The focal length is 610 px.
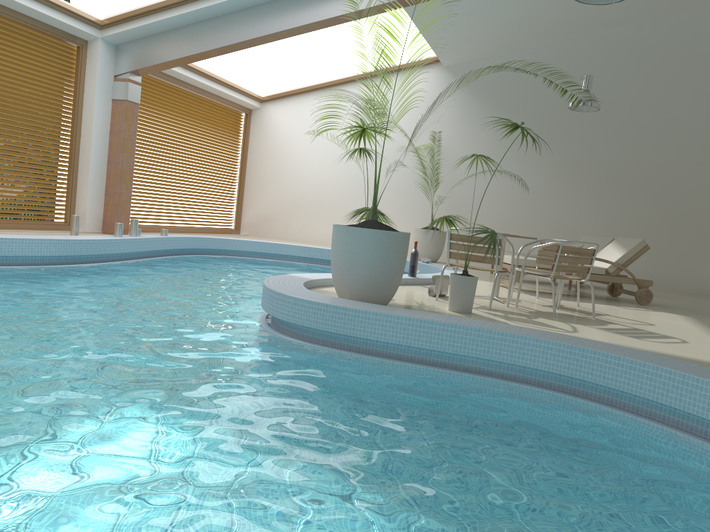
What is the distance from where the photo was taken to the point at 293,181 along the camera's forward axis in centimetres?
1443

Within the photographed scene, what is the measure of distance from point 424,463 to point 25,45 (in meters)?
8.99

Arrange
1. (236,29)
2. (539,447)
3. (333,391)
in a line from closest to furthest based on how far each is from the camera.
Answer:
1. (539,447)
2. (333,391)
3. (236,29)

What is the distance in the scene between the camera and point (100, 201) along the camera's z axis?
10043 millimetres

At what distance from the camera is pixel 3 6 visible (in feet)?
26.9

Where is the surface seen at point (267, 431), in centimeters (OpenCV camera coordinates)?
(-38, 73, 271)

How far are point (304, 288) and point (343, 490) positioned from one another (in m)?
3.07

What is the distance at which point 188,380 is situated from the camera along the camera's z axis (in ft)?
11.0

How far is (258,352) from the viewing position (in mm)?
4174

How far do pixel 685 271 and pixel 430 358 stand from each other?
31.2 ft

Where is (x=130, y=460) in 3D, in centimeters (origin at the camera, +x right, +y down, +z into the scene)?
(-83, 72, 227)

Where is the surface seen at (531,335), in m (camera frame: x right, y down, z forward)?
(1.16, 0.46, 4.04)

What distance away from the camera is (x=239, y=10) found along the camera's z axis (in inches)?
362

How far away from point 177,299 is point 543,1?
8034mm

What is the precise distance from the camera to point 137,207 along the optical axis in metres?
11.7

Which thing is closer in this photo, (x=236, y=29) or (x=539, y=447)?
(x=539, y=447)

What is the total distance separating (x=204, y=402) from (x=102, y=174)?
8.06 m

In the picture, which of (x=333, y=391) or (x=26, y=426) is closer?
(x=26, y=426)

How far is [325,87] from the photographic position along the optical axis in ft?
46.0

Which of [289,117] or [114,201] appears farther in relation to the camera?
[289,117]

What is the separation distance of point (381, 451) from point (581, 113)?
1135cm

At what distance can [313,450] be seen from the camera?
2.55m

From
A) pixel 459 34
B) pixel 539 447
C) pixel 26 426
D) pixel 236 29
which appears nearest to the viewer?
pixel 26 426
